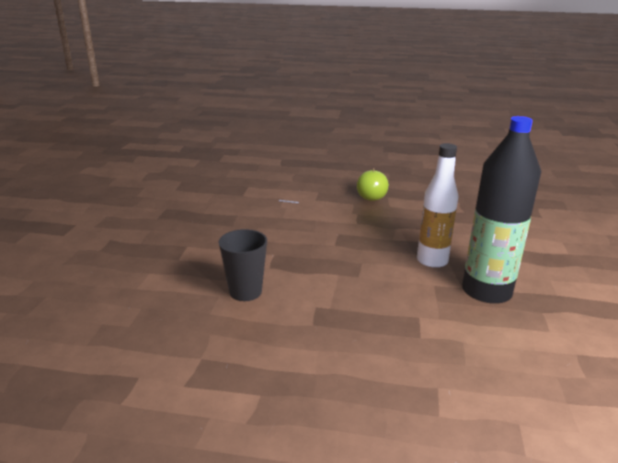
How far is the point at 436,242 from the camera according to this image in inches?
39.96

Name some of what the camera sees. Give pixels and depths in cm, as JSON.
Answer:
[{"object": "cup", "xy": [244, 264], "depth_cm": 88.7}, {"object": "bottle", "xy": [502, 216], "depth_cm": 86.1}]

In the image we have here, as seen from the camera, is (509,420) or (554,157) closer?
(509,420)

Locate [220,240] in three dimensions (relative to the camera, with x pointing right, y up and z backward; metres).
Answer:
(-0.148, -0.015, -0.909)

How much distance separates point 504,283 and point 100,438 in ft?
2.159

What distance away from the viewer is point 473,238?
36.19 inches

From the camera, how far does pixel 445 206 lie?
97.9cm

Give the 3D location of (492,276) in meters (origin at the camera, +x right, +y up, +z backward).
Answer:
(0.307, -0.076, -0.914)

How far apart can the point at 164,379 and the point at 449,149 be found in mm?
595

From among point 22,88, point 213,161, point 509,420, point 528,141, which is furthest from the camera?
point 22,88

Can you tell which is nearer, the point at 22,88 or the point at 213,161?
the point at 213,161

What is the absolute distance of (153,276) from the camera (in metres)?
1.000

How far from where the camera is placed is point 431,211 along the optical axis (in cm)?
99.2

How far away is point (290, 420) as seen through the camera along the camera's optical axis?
70.6cm

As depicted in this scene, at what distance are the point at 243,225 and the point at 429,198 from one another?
0.412 metres

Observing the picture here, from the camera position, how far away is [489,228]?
880 millimetres

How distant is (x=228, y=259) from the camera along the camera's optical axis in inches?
35.00

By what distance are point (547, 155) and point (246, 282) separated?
3.567 ft
